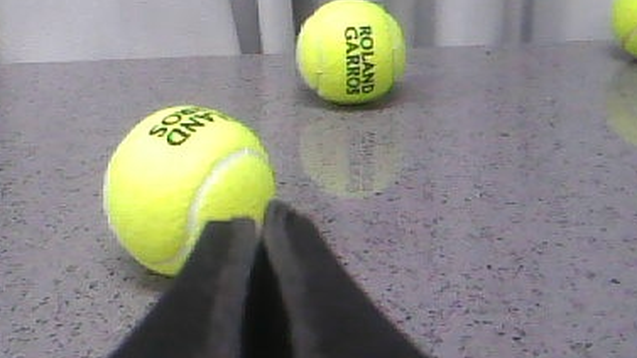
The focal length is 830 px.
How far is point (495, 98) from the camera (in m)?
0.53
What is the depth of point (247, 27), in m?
0.68
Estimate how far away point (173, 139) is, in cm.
31.5
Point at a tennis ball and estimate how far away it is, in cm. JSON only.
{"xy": [190, 168], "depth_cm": 30.7}
